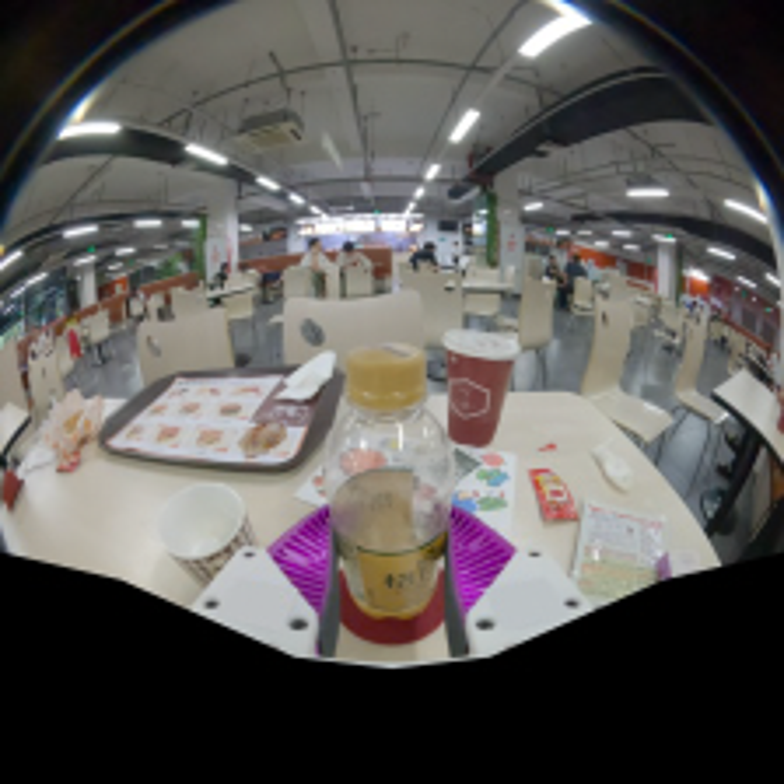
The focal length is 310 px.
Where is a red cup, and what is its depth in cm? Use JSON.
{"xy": [481, 379], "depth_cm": 31.6}
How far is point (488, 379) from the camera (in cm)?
31.4
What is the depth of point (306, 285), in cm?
353.4
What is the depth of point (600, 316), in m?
1.002
